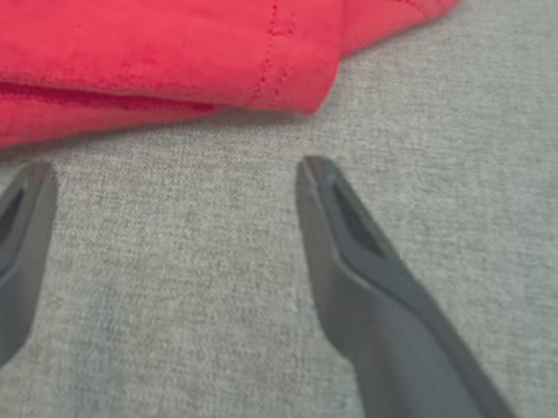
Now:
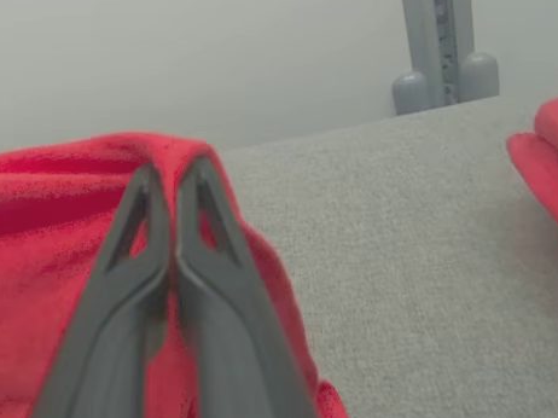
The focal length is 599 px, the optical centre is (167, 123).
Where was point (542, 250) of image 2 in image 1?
out of view
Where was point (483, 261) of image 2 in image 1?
out of view
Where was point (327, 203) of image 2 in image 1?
out of view
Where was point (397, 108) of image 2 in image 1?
out of view
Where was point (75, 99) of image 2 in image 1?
out of view
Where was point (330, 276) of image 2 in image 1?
out of view
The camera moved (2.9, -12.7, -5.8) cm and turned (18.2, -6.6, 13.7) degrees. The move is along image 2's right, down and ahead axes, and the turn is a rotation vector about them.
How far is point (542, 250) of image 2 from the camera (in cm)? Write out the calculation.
Match in image 1: out of view, so can't triangulate
Depth ~ 27.5 cm
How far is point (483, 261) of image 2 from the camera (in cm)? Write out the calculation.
Match in image 1: out of view, so can't triangulate
Depth ~ 28.1 cm
